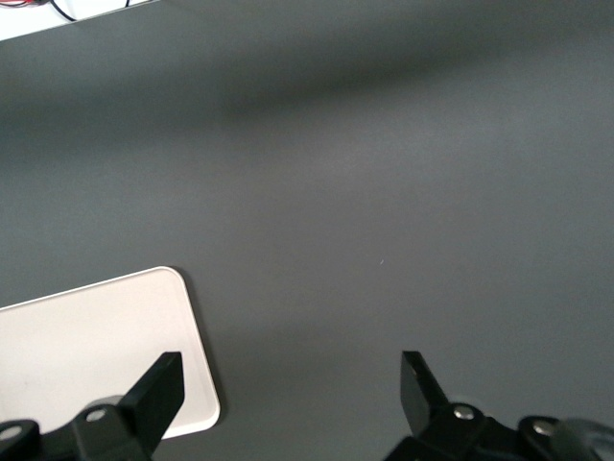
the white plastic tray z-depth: 590 millimeters
